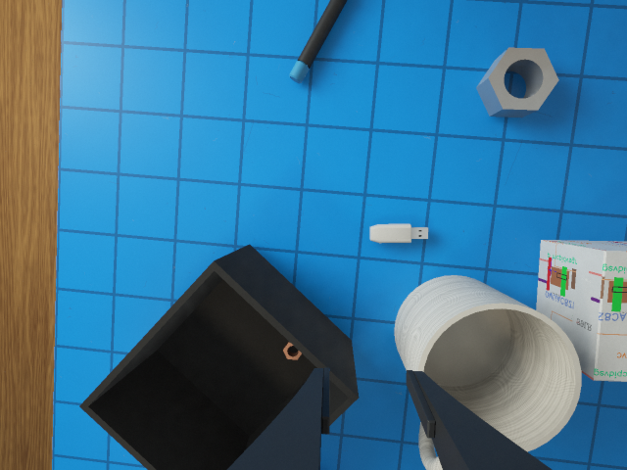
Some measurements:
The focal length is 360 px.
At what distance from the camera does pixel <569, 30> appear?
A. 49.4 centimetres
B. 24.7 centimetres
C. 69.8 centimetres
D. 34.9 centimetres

B.

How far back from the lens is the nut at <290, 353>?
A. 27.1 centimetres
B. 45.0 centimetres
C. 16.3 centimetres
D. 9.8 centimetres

A.

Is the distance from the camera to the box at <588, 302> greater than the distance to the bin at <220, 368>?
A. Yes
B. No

B.

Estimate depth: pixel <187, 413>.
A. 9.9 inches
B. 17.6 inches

A.

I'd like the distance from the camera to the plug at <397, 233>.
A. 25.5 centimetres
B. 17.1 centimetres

A.

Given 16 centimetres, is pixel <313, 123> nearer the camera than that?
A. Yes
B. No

B.

